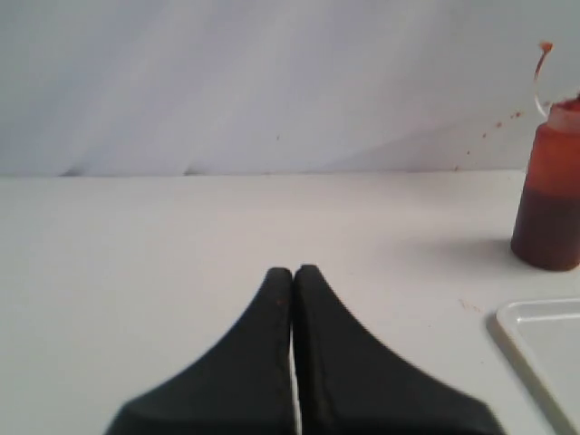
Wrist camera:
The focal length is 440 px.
In this picture, how far from the camera is the surface at (575,125)? (Unit: cm) A rough figure will do. Use a full sentence. -> The depth of the surface at (575,125) is 42 centimeters.
i need the depth for the tray at pixel (544,343)
(Unit: cm) A rough figure will do. Use a full sentence. -> The z-distance from the camera to the tray at pixel (544,343) is 37 centimeters.
Report the point-to-point distance between the bottle at pixel (547,209) and the tray at pixel (544,343). (Unit: cm) A rough figure will do. Use a full sentence. -> The vector from the bottle at pixel (547,209) to the tray at pixel (544,343) has a length of 14 centimeters.
Camera distance of the surface at (487,41)? (Unit: cm) A rough figure will do. Use a full sentence. -> From the lens, the surface at (487,41) is about 61 centimeters away.
Depth estimate for the bottle at pixel (547,209), please. (Unit: cm) A rough figure will do. Use a full sentence. -> The depth of the bottle at pixel (547,209) is 45 centimeters.
How far from the surface at (519,82) is the surface at (575,125)? (Unit: cm) A rough figure will do. Use a full sentence. -> The surface at (575,125) and the surface at (519,82) sit about 26 centimeters from each other.
What's the depth of the surface at (445,32) in this frame? (Unit: cm) A rough figure will do. Use a full sentence. -> The surface at (445,32) lies at roughly 61 centimeters from the camera.
